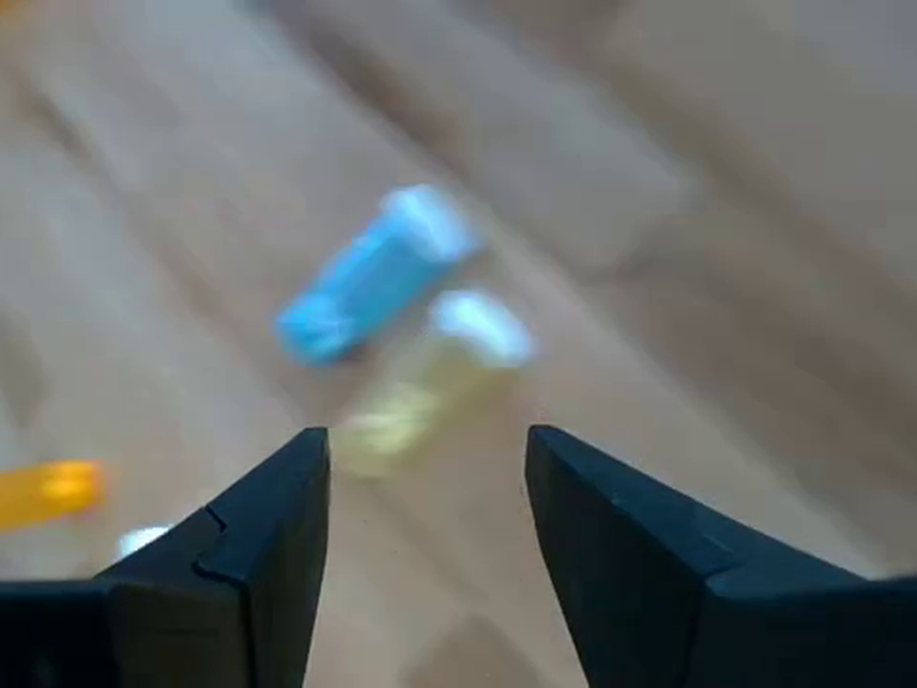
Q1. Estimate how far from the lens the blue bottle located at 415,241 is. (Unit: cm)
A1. Around 18.8 centimetres

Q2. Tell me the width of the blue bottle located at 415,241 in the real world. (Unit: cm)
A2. Around 2.8 centimetres

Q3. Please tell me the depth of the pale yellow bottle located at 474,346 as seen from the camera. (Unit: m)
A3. Around 0.180 metres

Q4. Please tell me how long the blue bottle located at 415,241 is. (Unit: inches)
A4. Around 2.8 inches

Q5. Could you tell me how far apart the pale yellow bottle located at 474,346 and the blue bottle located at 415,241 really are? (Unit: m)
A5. Around 0.037 metres

